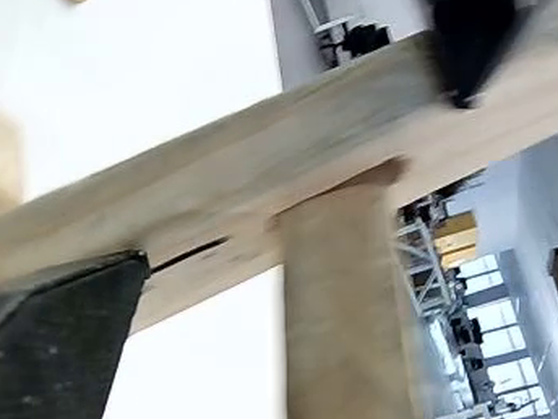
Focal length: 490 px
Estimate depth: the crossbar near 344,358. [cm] 9.6 cm
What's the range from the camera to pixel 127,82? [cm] 33.7 cm
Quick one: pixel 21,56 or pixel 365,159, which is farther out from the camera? Pixel 21,56
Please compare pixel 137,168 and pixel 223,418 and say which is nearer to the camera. Pixel 137,168
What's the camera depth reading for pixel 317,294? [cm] 10.1 cm
